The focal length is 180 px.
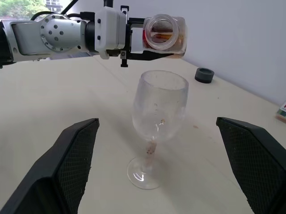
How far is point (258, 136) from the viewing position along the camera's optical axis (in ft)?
0.235

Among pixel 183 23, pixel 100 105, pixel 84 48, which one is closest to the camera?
pixel 183 23

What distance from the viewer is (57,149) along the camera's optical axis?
66 mm

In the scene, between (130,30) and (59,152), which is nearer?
(59,152)

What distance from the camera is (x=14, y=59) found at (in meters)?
0.269

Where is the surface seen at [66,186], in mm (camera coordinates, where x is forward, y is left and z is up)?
(62, 27, -28)

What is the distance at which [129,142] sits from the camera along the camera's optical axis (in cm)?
35.2

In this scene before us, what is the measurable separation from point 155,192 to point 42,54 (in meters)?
0.283

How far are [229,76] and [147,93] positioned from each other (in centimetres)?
57.9

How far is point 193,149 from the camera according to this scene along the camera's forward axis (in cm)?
35.3

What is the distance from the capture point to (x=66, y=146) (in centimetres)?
6.7

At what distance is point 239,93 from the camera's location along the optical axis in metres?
0.598

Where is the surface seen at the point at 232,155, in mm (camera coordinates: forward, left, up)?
(88, -46, -24)

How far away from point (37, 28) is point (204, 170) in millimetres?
360

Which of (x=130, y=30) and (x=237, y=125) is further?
(x=130, y=30)

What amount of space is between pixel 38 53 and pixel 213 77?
610mm

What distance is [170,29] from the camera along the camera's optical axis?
223 millimetres
